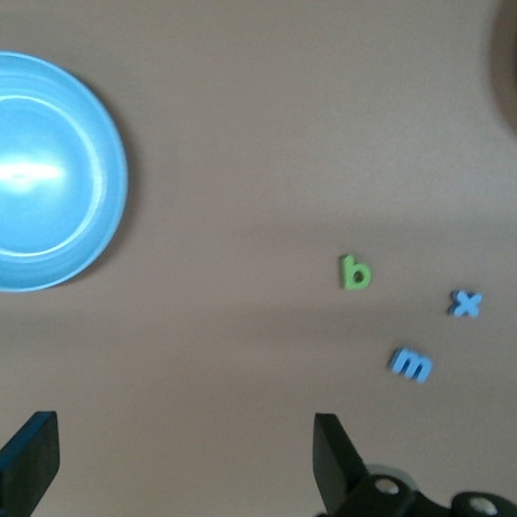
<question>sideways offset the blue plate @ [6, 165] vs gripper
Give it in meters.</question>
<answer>Left by 0.17 m.</answer>
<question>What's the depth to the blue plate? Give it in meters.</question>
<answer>0.38 m.</answer>
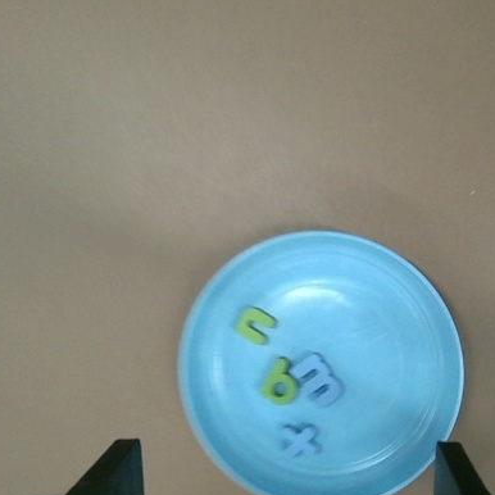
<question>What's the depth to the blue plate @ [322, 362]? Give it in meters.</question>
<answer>0.36 m.</answer>
